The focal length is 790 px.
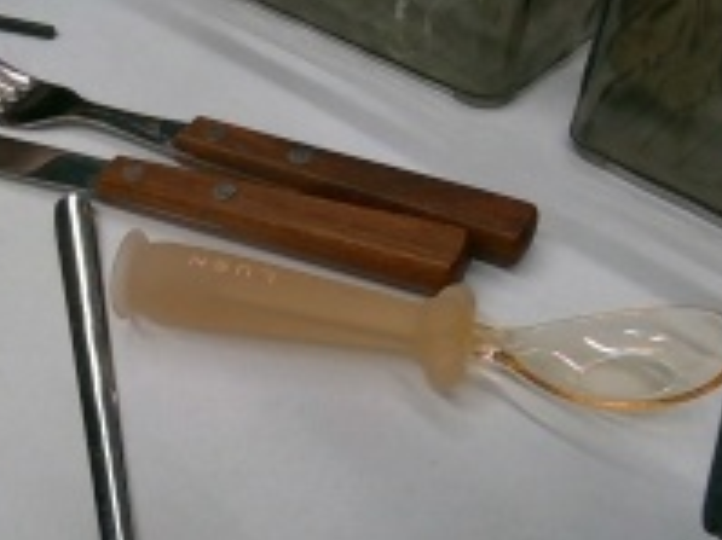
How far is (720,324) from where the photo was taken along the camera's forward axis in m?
0.180

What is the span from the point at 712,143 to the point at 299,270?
99mm

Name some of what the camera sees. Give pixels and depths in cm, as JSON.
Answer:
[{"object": "thin metal utensil handle", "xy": [99, 462], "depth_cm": 15.2}, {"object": "wooden-handled knife", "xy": [219, 212], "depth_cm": 19.2}, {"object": "translucent spoon", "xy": [400, 324], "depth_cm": 16.7}, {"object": "fork", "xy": [219, 150], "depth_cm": 20.9}]

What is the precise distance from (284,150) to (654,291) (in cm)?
9.5

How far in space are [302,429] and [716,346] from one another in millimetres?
89

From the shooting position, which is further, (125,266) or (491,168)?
(491,168)

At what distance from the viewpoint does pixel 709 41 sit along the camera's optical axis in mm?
182

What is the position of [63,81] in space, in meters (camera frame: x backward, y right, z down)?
(-0.249, -0.097, -0.061)

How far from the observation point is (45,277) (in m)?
0.188

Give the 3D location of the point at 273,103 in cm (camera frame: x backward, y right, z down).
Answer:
(-23.9, -2.7, -5.0)

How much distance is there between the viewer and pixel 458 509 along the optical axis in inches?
5.83

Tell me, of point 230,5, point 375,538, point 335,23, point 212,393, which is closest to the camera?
point 375,538

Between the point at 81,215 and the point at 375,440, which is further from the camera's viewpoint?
the point at 81,215

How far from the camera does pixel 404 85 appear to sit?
245mm

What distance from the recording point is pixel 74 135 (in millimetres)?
227

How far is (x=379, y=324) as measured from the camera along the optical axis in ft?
0.549

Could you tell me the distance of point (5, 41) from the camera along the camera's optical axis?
0.879ft

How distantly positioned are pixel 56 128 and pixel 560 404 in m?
0.163
